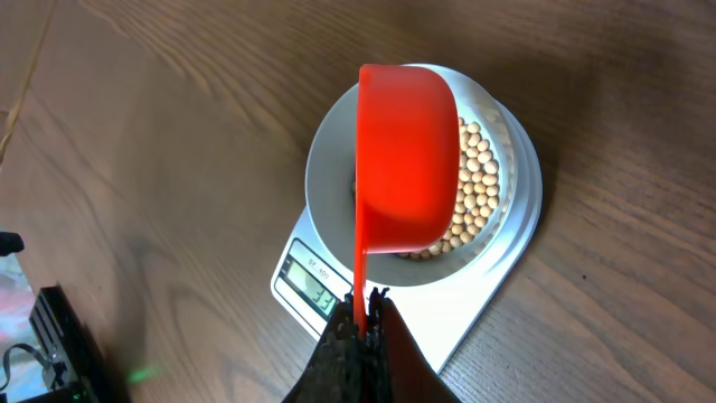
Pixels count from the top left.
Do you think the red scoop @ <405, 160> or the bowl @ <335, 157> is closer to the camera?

The red scoop.

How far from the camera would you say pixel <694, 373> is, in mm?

190 millimeters.

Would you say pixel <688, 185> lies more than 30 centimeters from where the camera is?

No.

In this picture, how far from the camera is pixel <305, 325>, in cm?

30 centimeters.

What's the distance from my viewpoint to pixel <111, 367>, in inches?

18 inches.

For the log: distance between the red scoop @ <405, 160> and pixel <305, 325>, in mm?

243 millimeters.

